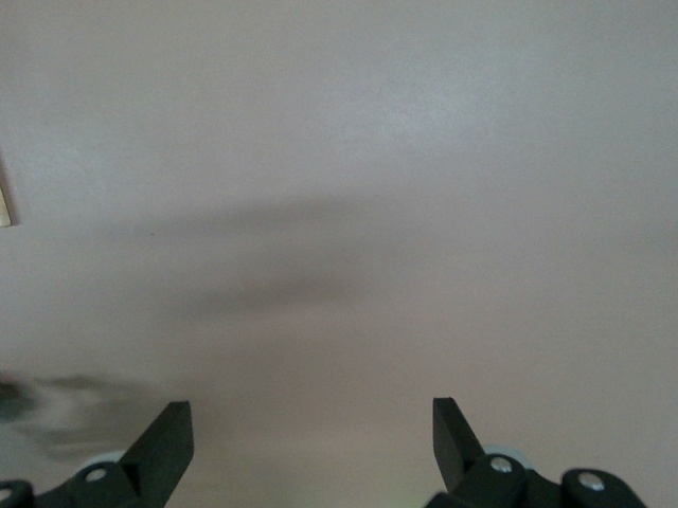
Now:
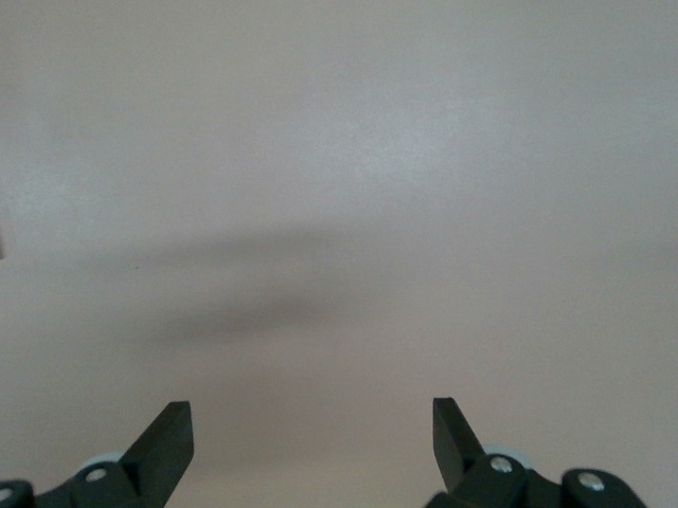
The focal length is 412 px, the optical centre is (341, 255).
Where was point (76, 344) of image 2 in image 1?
[95, 311]
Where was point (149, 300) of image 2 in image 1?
[166, 267]
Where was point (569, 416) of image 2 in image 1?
[604, 393]
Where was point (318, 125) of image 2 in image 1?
[340, 78]
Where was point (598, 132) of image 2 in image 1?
[656, 82]
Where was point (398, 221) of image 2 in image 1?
[427, 184]
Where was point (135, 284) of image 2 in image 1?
[150, 251]
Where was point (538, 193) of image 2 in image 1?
[583, 152]
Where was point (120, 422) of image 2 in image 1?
[141, 389]
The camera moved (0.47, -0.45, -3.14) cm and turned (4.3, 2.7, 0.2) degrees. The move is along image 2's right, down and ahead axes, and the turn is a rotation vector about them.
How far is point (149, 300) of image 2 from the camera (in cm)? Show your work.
In image 1: (166, 267)
Lens distortion: small
Without the rotation = (166, 267) rotated by (-4.3, -2.7, -0.2) degrees = (142, 299)
Parallax in x = 142 - 149 = -7 px, too small to triangulate
Depth by eye ≈ 56.2 cm
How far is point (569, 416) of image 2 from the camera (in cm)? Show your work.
In image 1: (604, 393)
Lens distortion: small
Without the rotation = (604, 393) rotated by (-4.3, -2.7, -0.2) degrees = (585, 423)
Parallax in x = 585 - 569 = 16 px
Pixels from centre = 585 - 341 = 244 px
Depth = (focal length · move right - pixels from centre · move ahead) / parallax = (412 · 0.47 - 244 · (-3.14)) / 16 = (193.64 - (-766.16)) / 16 = 959.8 / 16 = 60.0 cm
